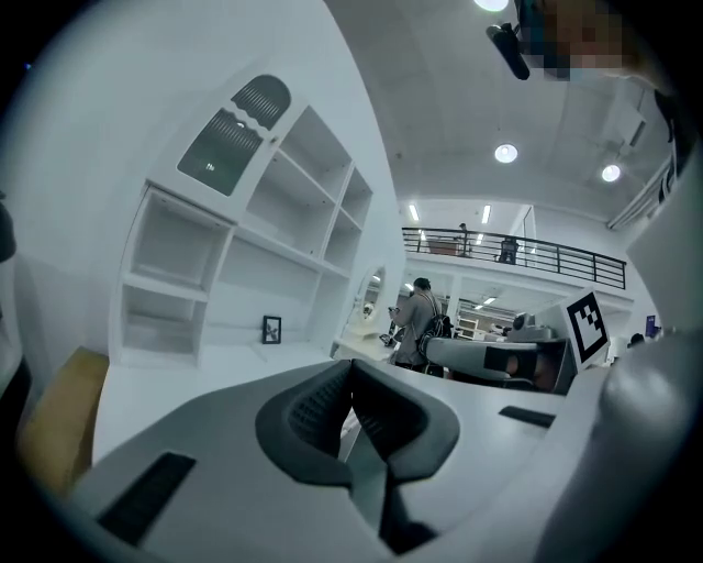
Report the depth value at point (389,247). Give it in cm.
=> 222.4
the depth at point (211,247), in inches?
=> 22.4
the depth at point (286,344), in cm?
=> 96.8
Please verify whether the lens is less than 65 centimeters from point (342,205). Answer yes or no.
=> No
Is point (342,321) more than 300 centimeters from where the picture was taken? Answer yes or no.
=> No
